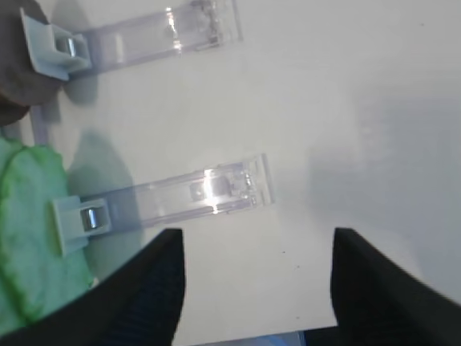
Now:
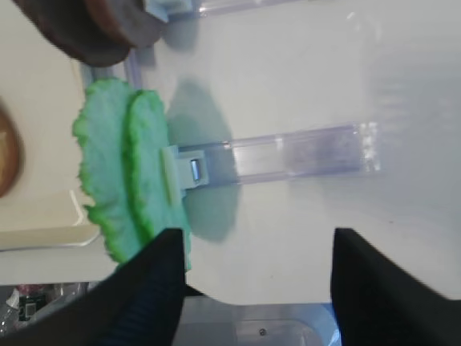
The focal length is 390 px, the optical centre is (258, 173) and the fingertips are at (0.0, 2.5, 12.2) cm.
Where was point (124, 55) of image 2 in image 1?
[22, 114]
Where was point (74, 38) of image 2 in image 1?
out of view
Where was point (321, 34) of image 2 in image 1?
[210, 82]
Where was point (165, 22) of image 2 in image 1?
[65, 79]
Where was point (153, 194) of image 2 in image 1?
[26, 247]
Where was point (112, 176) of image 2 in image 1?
out of view
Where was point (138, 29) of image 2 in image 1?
[25, 89]
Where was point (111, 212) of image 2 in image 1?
out of view
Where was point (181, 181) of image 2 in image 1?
[66, 231]
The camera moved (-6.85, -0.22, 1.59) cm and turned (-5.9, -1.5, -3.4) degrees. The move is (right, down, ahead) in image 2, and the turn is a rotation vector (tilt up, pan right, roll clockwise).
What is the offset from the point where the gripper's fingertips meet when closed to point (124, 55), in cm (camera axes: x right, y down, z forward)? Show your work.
In image 1: (22, 114)
Lens distortion: small
Without the rotation = (22, 114) rotated by (5.9, 1.5, 3.4) degrees = (36, 60)
Parallax in x = 36 - 124 = -88 px
Pixels from centre = 36 - 258 = -222 px
Depth = (focal length · move right - pixels from centre · move ahead) / parallax = (390 · (-6.85) - (-222) · 1.59) / (-88) = (-2671.5 - (-352.98)) / (-88) = -2318.52 / (-88) = 26.3 cm
Right of the camera = (x - centre x) · depth / focal length = (124 - 258) · 26.3 / 390 = -9.0 cm
Down from the camera = (y - centre y) · depth / focal length = (55 - 173) · 26.3 / 390 = -8.0 cm
From the fingertips = (right, down, depth) - fingertips = (-9.0, -8.0, 26.3) - (0.0, 2.5, 12.2) = (-9.0, -10.5, 14.1) cm
Is that point where the fingertips would close? no
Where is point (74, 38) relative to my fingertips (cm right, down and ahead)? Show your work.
In image 1: out of view, so can't triangulate
Estimated depth ≈ 22.6 cm
Right of the camera ≈ -10.5 cm
Down from the camera ≈ -7.7 cm
From the fingertips = (right, down, depth) - fingertips = (-10.5, -7.7, 22.6) - (0.0, 2.5, 12.2) = (-10.5, -10.2, 10.4) cm
Is that point where the fingertips would close? no
